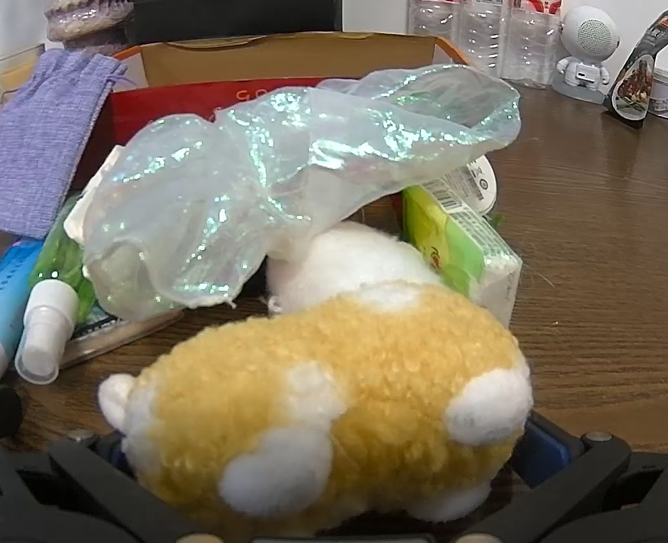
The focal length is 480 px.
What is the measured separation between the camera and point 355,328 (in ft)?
0.319

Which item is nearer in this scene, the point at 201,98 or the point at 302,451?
the point at 302,451

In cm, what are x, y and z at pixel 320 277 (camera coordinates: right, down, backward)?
(-0.4, 0.2, -14.1)

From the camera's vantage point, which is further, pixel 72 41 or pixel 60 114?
pixel 72 41

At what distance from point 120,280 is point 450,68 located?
12.9 cm

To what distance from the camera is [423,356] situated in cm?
9.4

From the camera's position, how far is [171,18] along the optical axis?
1.643 ft

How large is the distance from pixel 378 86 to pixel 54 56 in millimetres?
257

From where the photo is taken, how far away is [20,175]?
0.237m

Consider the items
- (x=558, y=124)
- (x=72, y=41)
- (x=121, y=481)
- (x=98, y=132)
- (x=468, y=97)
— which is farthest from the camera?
(x=72, y=41)

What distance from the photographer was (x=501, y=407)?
0.088m

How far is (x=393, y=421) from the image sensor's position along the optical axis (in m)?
0.086

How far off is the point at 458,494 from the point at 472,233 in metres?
0.090

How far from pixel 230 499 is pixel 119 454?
0.030 m

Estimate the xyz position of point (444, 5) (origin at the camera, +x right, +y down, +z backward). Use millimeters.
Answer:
(137, -337, -522)

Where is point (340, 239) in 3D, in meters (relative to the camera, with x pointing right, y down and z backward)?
(0.002, -0.010, -0.149)

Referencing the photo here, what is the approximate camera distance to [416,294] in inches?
4.30

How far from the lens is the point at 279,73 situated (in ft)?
1.520

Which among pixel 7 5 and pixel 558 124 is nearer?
pixel 558 124

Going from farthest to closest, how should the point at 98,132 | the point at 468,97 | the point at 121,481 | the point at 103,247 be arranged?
1. the point at 98,132
2. the point at 468,97
3. the point at 103,247
4. the point at 121,481

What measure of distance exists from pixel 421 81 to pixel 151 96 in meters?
0.189

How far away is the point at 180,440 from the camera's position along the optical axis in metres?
0.079

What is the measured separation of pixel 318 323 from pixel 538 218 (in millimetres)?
217
